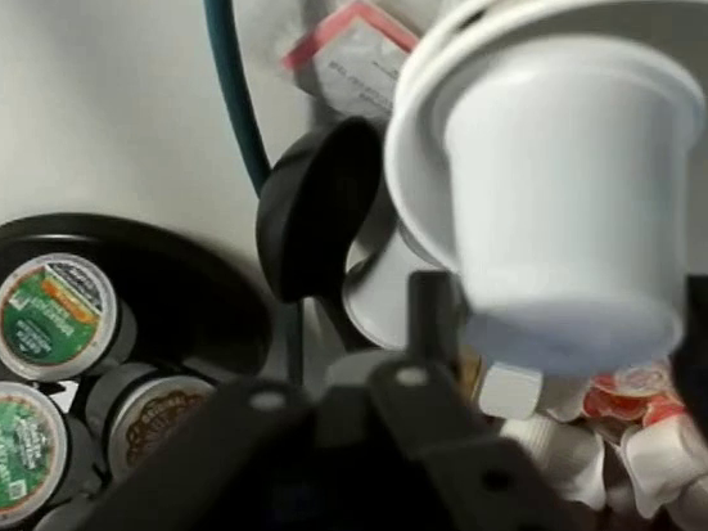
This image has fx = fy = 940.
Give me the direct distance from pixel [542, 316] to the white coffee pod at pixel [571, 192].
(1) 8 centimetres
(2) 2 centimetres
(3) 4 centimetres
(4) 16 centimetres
(2) 2 centimetres

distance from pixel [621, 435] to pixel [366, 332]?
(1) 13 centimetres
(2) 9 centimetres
(1) 13 centimetres

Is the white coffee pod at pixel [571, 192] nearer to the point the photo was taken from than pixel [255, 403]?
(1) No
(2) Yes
(1) No

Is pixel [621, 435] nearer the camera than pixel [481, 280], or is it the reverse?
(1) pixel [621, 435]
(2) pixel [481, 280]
(2) pixel [481, 280]

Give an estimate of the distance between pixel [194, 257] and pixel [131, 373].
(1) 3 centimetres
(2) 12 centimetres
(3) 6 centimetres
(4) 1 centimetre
(3) 6 centimetres

